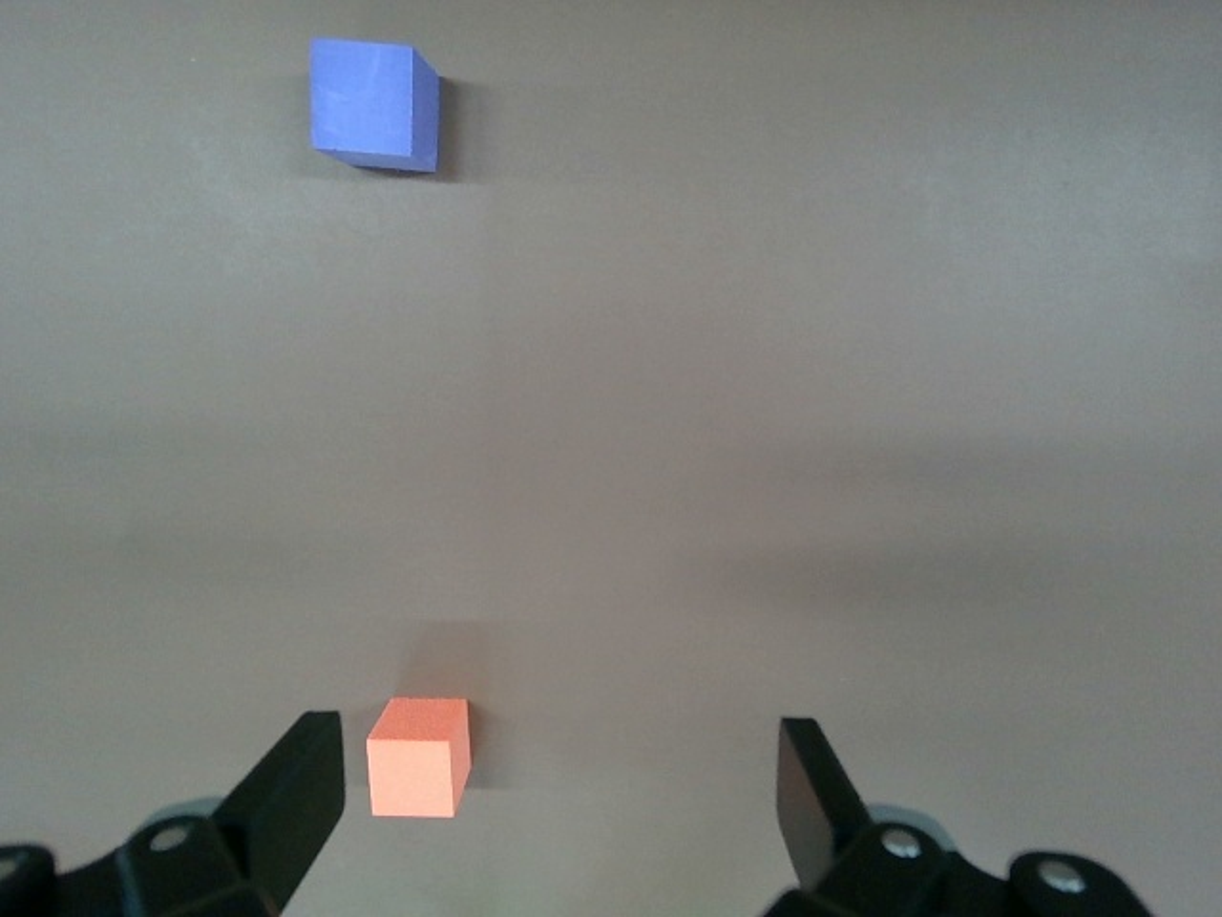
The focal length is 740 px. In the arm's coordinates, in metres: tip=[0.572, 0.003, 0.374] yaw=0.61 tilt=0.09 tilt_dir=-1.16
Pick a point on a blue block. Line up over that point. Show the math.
Blue block: pixel (375, 94)
Where the gripper would land: (604, 439)
Error right in the picture ~ -0.128 m
Error up in the picture ~ 0.216 m
Picture right, in the arm's axes = (cos(yaw), sin(yaw)) = (cos(0.61), sin(0.61)) = (0.820, 0.573)
Picture up, in the arm's axes = (-sin(yaw), cos(yaw)) = (-0.573, 0.820)
Move = error right * picture right + error up * picture up = -0.128 * (0.820, 0.573) + 0.216 * (-0.573, 0.820) = (-0.229, 0.104) m
Goal = tip + move = (0.572, 0.003) + (-0.229, 0.104) = (0.343, 0.107) m
Distance to move = sqrt((-0.229)**2 + 0.104**2) = 0.252 m
Already lined up (within 0.02 m)? 0.252 >= 0.02, so no
